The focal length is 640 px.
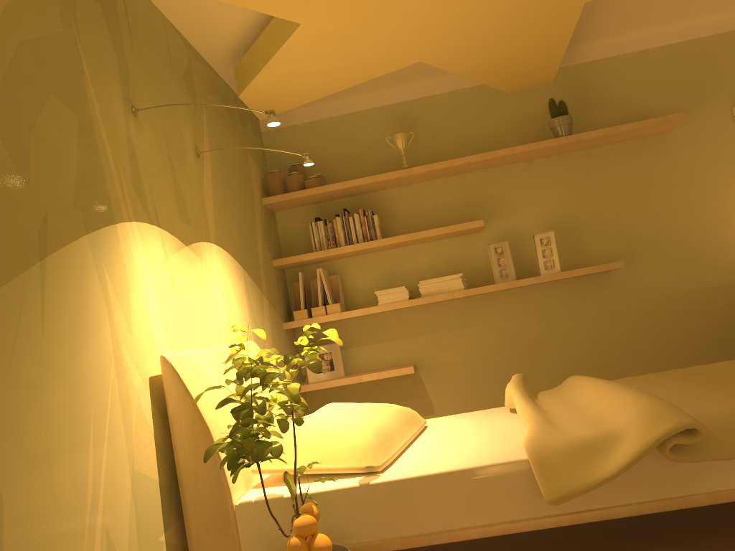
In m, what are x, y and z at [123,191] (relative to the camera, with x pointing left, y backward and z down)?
(0.82, -2.14, -0.28)

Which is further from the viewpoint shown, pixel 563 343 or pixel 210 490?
pixel 563 343

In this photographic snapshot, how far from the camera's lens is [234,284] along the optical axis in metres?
3.14

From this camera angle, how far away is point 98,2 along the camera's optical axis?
2.22m

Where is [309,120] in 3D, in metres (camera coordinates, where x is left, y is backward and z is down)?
(0.40, -4.33, -1.05)

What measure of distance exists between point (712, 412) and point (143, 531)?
1716mm

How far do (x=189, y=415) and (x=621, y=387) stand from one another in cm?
148

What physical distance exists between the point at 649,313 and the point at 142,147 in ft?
10.4

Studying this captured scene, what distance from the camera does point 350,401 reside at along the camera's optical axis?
13.7 ft

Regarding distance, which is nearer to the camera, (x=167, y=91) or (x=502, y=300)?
(x=167, y=91)

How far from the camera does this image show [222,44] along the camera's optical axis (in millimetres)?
3240

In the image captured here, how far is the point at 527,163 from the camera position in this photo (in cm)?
415

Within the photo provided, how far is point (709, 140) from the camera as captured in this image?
13.2ft

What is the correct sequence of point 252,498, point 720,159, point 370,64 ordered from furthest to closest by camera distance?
point 720,159 → point 370,64 → point 252,498

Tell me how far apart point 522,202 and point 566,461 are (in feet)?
8.31

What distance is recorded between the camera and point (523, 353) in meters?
4.08

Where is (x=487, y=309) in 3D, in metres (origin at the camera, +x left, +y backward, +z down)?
(-0.78, -4.12, 0.22)

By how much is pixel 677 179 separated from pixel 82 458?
377 cm

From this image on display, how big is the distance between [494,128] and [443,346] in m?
1.47

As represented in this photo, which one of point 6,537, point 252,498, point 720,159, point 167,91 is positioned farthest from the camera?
point 720,159

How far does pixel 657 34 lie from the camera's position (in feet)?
13.5

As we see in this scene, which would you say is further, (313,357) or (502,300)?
(502,300)

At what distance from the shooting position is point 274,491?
209 cm
